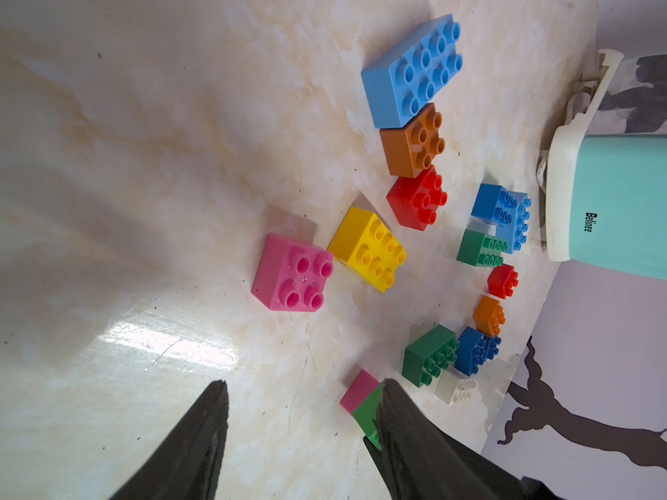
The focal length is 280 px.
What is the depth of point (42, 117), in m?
0.082
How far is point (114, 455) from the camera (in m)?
0.119
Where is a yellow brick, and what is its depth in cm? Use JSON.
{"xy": [365, 245], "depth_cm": 16.0}
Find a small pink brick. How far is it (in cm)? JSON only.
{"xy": [295, 266], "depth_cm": 12.5}
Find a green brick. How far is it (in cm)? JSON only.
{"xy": [429, 356], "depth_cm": 25.7}
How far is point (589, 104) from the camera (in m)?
0.343
